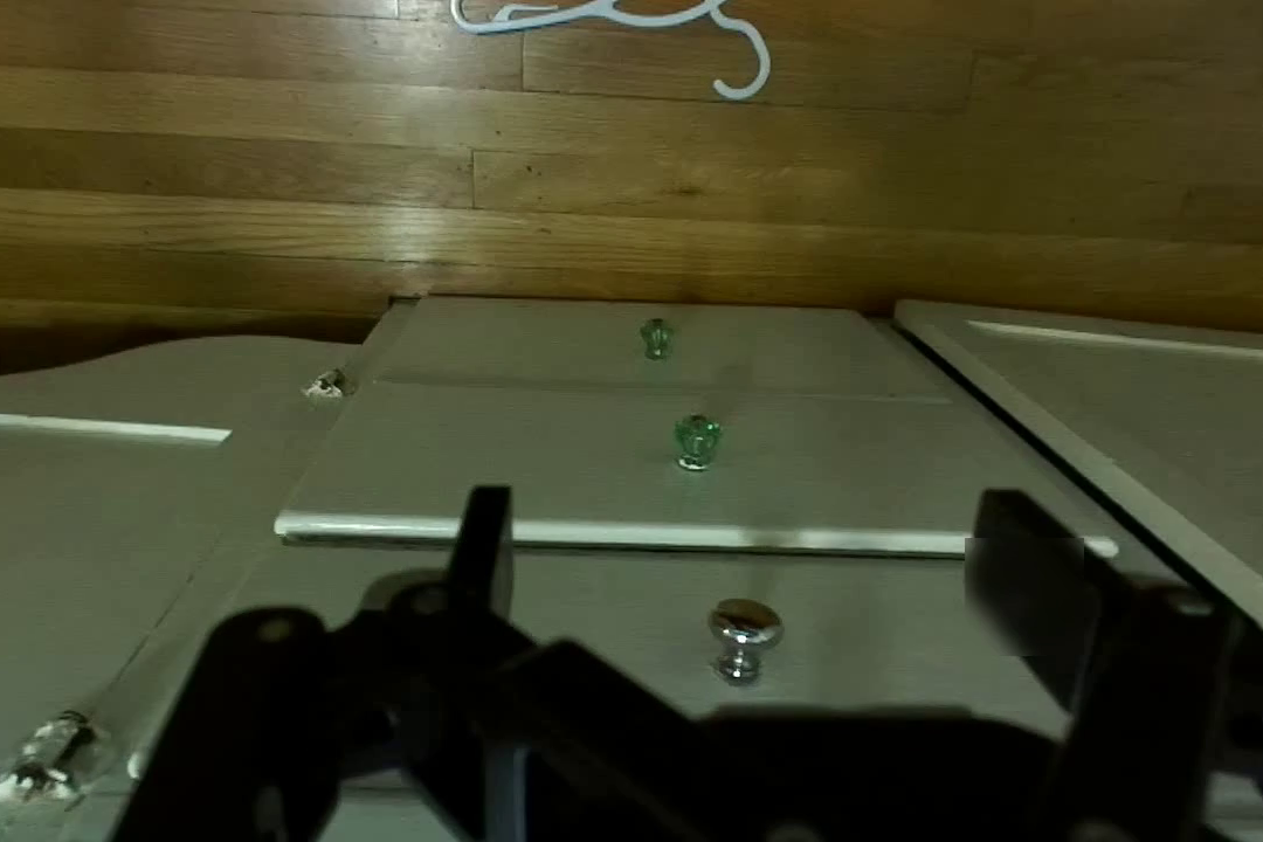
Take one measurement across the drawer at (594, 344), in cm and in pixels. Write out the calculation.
Physical span ≈ 45.1 cm
Opposite edges: (396, 339), (903, 354)
Span in the image = √((903 - 396)² + (354 - 339)²) = 507 px
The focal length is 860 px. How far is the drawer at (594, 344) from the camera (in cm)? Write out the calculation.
Distance from the camera = focal length × physical span / span in the image = 860 × 45.1 / 507 = 76.5 cm
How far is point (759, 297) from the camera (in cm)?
92.8
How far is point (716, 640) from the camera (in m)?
0.384
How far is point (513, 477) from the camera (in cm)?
50.9
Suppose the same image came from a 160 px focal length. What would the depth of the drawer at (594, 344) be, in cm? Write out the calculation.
Distance from the camera = focal length × physical span / span in the image = 160 × 45.1 / 507 = 14.2 cm
